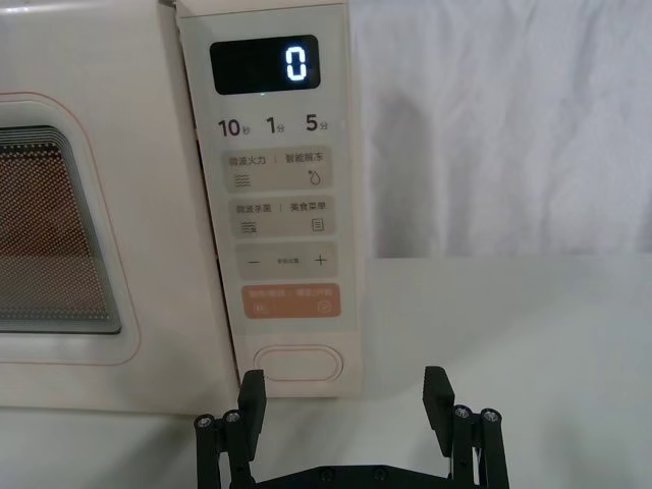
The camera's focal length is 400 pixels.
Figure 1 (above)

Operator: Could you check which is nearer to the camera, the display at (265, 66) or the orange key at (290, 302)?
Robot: display
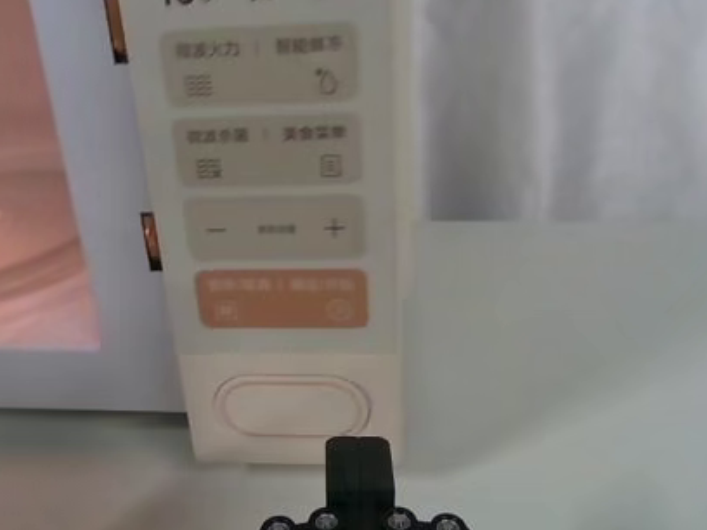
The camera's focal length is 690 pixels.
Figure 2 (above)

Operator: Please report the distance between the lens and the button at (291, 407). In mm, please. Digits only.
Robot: 257
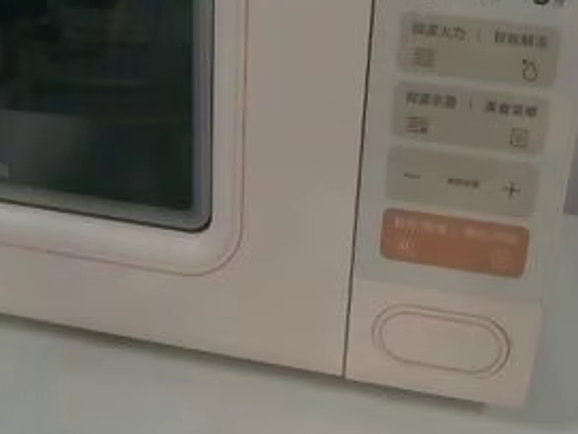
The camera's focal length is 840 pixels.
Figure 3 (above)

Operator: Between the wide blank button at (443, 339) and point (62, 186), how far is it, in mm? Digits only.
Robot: 182
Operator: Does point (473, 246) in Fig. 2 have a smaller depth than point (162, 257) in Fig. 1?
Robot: no
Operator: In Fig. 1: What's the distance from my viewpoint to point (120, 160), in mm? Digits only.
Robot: 217
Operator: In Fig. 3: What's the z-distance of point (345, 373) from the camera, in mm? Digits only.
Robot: 377
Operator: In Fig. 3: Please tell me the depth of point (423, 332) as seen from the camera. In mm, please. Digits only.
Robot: 357
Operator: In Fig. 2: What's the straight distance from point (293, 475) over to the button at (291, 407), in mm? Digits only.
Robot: 42
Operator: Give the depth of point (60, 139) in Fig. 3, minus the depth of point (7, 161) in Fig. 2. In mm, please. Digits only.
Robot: -110
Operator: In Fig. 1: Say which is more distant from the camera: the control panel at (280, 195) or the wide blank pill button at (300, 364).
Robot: wide blank pill button
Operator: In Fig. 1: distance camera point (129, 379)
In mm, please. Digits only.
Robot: 275
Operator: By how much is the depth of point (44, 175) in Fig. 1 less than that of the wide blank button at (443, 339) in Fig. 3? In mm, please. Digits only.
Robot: 138
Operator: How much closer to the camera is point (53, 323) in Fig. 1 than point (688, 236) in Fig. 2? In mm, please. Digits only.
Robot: 196
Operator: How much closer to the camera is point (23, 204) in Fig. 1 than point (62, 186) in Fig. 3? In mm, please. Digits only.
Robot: 158
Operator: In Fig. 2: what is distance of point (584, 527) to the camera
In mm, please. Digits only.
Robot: 260
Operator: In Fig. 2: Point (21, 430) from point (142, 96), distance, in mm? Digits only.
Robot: 185
